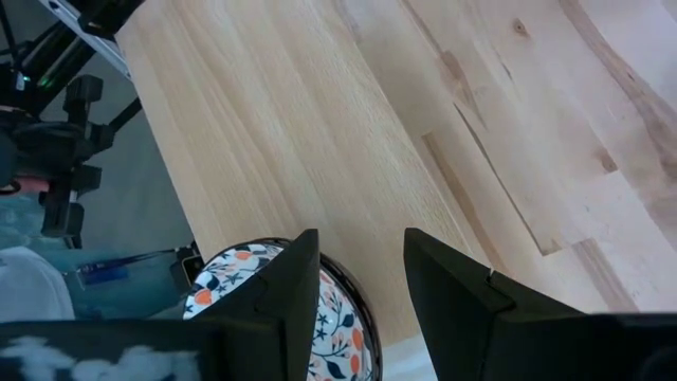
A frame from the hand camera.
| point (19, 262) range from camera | 57.2 centimetres |
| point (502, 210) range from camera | 33.1 centimetres |
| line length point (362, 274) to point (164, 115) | 22.4 centimetres |
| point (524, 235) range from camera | 32.4 centimetres |
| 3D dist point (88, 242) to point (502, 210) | 208.7 centimetres |
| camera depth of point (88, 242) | 179.3 centimetres |
